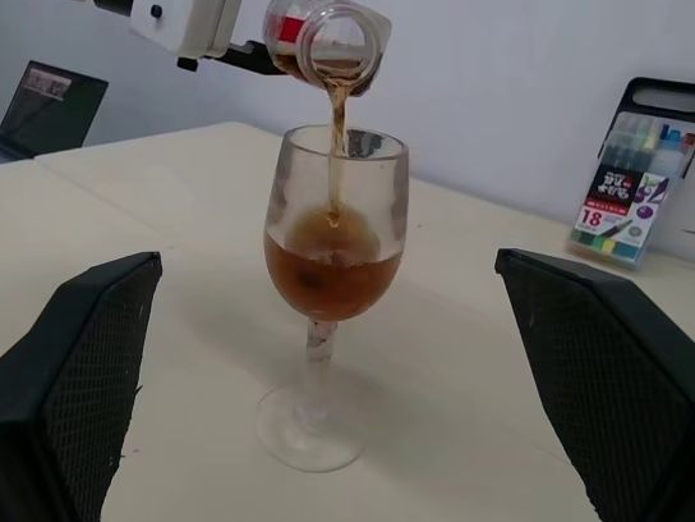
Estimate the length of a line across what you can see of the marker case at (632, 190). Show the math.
Physical size ≈ 19.1 cm
Endpoints: (608, 256), (673, 81)
Size in the image = √((673 − 608)² + (256 − 81)²) = 187 px
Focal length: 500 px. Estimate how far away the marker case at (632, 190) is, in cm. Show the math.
Distance from the camera = focal length × physical size / size in the image = 500 × 19.1 / 187 = 51.1 cm
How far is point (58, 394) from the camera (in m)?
0.061
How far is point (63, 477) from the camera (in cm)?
6.1
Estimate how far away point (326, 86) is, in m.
0.234
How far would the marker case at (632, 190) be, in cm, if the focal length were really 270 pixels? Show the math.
Distance from the camera = focal length × physical size / size in the image = 270 × 19.1 / 187 = 27.6 cm
